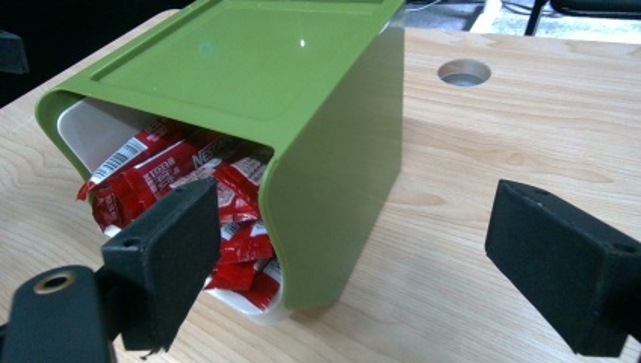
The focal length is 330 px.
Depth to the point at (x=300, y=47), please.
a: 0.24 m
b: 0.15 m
b
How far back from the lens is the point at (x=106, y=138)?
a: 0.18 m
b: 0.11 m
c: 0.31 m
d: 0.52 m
a
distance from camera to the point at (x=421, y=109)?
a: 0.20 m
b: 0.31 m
b
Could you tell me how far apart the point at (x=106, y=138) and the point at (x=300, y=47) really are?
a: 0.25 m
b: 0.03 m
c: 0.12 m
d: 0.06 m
c
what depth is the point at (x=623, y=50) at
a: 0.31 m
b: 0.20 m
a
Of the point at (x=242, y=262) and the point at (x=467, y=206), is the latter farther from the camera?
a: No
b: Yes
b
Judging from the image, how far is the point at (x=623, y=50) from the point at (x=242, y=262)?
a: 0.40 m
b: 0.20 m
a
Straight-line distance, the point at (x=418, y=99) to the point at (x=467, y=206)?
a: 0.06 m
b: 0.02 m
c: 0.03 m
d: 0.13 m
d
